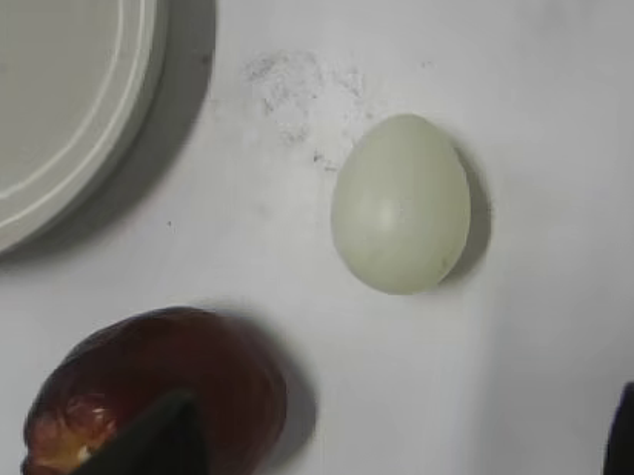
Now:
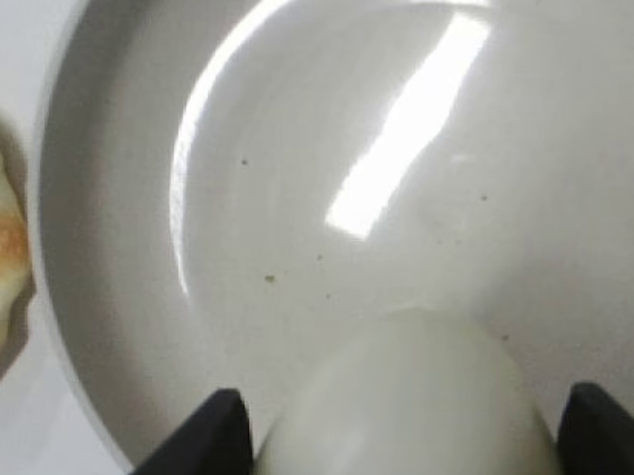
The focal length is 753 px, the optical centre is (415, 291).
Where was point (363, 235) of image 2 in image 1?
out of view
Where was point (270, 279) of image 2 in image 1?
out of view
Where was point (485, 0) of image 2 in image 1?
out of view
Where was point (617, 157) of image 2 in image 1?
out of view
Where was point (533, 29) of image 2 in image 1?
out of view
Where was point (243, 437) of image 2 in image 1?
on the gripper
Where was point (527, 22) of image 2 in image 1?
out of view
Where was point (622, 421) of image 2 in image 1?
on the gripper
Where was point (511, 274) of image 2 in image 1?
[4, 23]
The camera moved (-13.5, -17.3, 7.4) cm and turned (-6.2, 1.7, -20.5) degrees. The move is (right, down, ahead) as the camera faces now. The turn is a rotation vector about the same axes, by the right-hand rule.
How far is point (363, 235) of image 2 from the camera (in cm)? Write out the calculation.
In image 1: out of view, so can't triangulate
Estimated depth ≈ 19.5 cm
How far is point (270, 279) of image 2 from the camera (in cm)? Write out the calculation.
In image 1: out of view, so can't triangulate
Estimated depth ≈ 20.1 cm
